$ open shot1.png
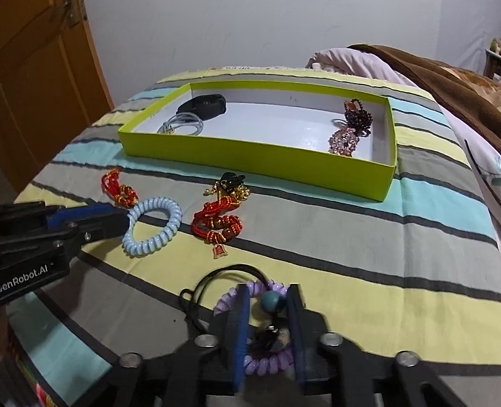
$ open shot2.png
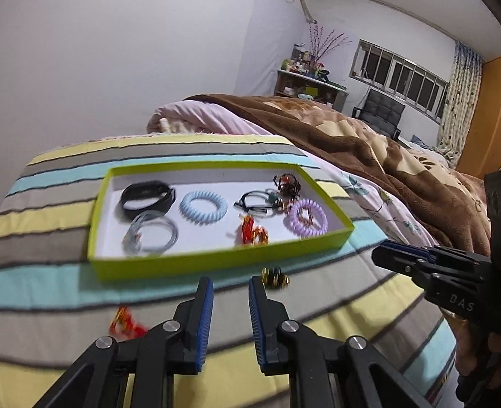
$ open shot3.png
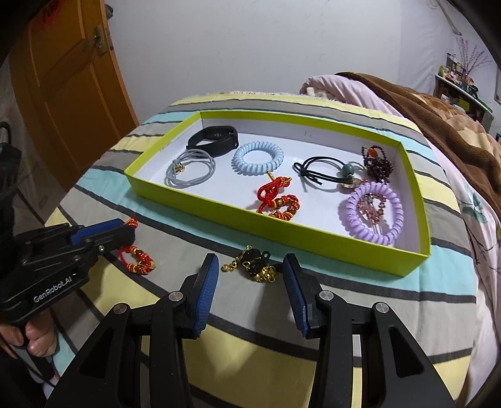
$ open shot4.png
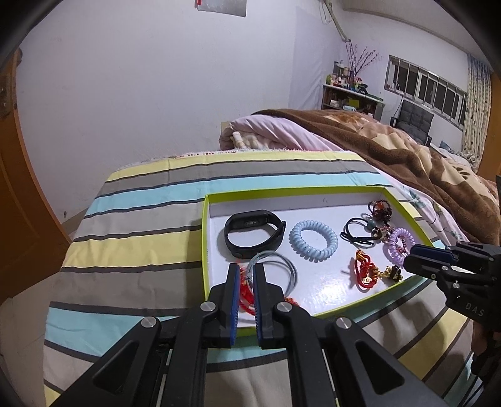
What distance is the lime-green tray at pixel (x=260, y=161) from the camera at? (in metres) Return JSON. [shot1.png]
{"estimate_m": 0.196}
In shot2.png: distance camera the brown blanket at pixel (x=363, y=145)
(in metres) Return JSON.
{"estimate_m": 0.711}
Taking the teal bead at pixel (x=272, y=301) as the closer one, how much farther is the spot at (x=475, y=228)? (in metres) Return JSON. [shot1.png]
{"estimate_m": 0.025}
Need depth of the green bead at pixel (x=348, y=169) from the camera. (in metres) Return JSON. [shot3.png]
{"estimate_m": 0.167}
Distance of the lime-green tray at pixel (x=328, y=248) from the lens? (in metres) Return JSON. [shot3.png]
{"estimate_m": 0.117}
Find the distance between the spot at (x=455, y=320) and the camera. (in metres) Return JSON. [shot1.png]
{"estimate_m": 0.097}
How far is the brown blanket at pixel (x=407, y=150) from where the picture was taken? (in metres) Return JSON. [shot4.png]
{"estimate_m": 0.518}
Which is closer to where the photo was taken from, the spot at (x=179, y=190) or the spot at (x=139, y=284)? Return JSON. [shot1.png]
{"estimate": "spot at (x=139, y=284)"}
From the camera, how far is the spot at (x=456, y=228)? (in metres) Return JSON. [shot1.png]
{"estimate_m": 0.142}
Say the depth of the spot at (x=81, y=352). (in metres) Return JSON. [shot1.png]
{"estimate_m": 0.110}
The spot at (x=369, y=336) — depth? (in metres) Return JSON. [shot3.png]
{"estimate_m": 0.056}
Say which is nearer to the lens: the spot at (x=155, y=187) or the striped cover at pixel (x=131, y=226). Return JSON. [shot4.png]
{"estimate": "striped cover at pixel (x=131, y=226)"}
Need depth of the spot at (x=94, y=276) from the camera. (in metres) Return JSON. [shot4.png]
{"estimate_m": 0.154}
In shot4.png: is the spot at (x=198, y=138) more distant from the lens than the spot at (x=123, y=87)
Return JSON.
{"estimate": true}
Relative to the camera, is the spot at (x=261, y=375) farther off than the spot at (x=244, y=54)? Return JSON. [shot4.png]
{"estimate": false}
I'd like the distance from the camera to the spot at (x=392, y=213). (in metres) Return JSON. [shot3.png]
{"estimate_m": 0.141}
